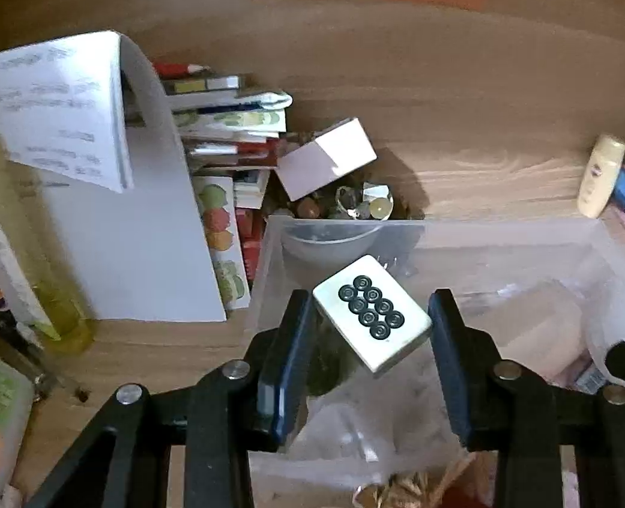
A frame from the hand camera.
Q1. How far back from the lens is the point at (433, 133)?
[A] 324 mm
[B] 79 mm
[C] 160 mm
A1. [A]

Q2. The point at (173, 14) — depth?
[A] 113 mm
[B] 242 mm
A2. [B]

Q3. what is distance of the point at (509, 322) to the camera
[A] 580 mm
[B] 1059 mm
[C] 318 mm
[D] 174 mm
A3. [D]

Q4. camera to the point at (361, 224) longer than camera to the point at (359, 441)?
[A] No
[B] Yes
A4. [B]

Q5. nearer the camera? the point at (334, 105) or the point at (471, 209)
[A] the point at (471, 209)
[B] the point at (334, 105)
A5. [B]

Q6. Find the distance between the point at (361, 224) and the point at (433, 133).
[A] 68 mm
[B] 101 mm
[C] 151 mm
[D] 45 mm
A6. [C]

